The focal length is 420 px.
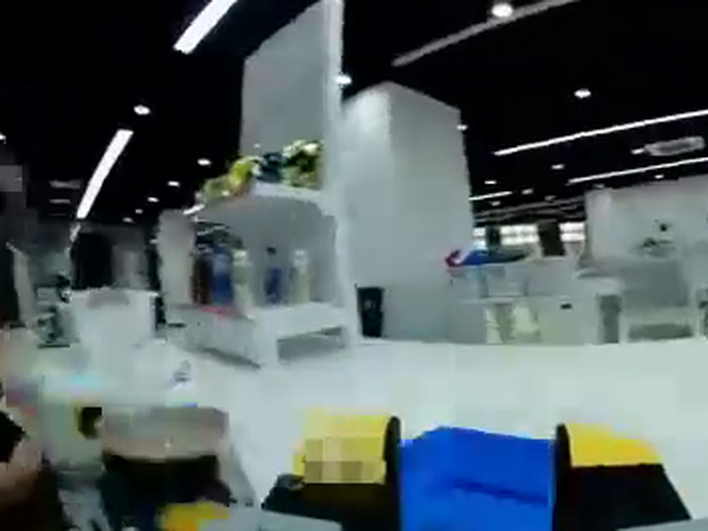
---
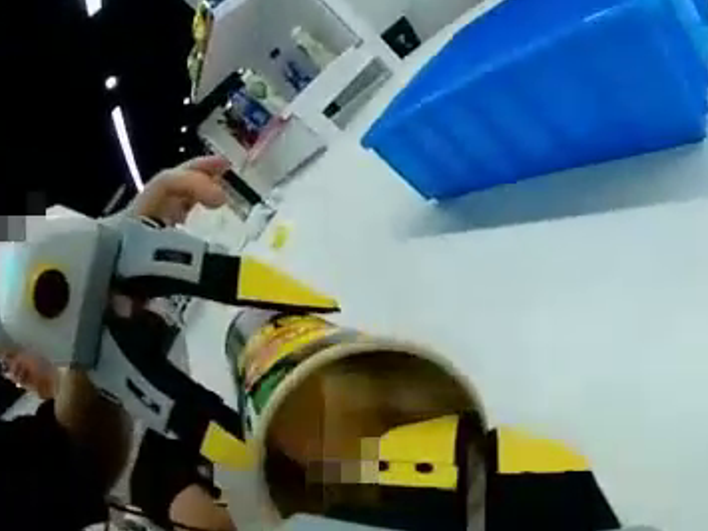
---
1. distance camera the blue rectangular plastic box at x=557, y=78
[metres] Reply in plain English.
It's 0.15 meters away.
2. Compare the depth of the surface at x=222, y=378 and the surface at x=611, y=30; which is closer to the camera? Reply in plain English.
The surface at x=611, y=30 is the nearer one.
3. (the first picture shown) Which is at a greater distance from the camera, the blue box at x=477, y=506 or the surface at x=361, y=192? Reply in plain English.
I think the surface at x=361, y=192.
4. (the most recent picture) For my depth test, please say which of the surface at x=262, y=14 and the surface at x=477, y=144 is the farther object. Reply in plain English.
The surface at x=262, y=14, it's more distant.
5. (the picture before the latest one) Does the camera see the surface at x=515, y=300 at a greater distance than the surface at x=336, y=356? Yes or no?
yes
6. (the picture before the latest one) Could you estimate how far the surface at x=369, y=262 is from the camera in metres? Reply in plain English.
3.29 meters, roughly.
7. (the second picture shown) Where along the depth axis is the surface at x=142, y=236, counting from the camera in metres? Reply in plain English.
It's roughly 0.21 meters from the lens.
